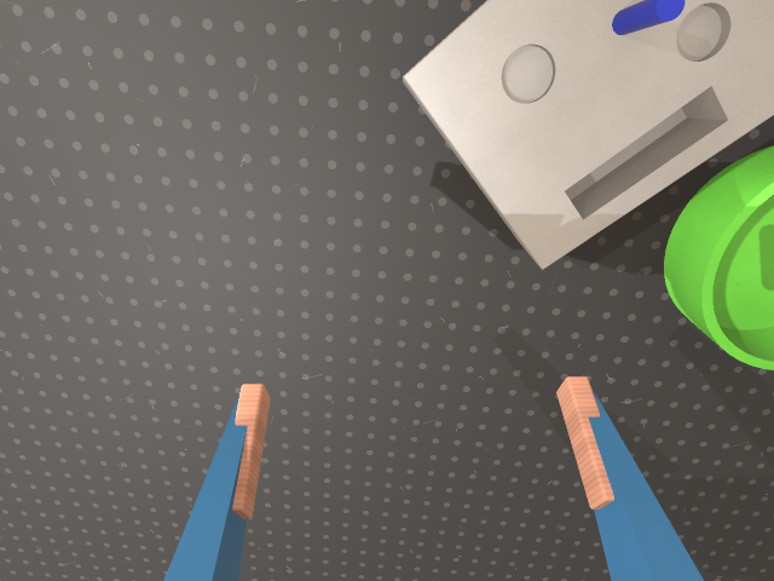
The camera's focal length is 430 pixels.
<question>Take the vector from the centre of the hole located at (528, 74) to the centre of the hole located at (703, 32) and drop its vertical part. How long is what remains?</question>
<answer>0.064 m.</answer>
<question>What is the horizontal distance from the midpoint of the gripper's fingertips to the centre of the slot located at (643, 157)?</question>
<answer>0.112 m.</answer>
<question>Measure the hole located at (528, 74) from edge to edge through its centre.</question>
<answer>0.021 m.</answer>
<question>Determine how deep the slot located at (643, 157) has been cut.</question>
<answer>0.027 m.</answer>
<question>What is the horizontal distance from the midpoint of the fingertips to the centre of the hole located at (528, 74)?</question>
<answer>0.101 m.</answer>
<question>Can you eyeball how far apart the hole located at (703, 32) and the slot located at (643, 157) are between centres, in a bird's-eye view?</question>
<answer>0.046 m.</answer>
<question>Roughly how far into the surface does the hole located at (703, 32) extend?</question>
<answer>0.005 m.</answer>
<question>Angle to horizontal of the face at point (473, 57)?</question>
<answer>0 deg.</answer>
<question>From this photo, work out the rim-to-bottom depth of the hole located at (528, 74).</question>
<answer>0.004 m.</answer>
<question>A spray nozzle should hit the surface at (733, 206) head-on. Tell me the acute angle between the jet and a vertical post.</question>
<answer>89 deg.</answer>
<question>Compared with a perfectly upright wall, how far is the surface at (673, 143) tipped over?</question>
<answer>0 deg.</answer>
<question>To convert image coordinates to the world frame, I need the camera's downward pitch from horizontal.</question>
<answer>66 deg.</answer>
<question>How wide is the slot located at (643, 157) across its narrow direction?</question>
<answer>0.016 m.</answer>
